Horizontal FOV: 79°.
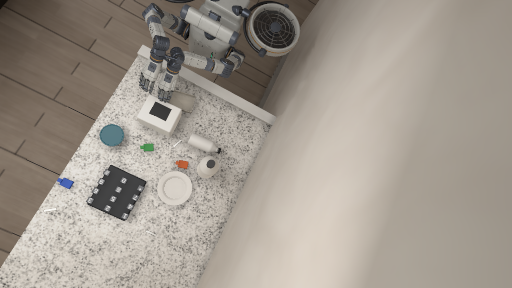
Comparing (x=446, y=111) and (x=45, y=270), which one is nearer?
(x=446, y=111)

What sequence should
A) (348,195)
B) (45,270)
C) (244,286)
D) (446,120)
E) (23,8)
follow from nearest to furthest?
(446,120)
(348,195)
(244,286)
(45,270)
(23,8)

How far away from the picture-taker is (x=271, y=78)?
9.334 ft

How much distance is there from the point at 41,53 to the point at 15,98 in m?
0.402

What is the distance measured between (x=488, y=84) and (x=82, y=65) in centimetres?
274.4

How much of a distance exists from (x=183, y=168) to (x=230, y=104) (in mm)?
452

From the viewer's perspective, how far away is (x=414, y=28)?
0.698 m

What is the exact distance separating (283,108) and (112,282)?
4.065 feet

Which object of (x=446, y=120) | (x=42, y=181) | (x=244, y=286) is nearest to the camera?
(x=446, y=120)

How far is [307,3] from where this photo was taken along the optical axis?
123.56 inches

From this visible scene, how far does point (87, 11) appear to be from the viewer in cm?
257.8

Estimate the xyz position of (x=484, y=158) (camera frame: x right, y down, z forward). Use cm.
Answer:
(26.7, 1.7, 36.2)

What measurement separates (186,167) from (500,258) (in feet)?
4.891

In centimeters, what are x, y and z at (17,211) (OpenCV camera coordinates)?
(-169.6, 48.0, 220.4)

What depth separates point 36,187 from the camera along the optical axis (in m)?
2.260

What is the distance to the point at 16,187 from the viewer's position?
222.9 cm

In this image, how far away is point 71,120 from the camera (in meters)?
2.398

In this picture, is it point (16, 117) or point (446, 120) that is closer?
point (446, 120)

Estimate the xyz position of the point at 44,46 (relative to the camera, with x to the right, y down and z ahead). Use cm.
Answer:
(-166.9, -76.9, 244.6)

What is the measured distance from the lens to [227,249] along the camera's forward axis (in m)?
1.352

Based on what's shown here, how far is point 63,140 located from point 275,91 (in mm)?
1668

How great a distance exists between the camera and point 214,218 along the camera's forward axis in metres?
1.662

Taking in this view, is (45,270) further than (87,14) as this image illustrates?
No
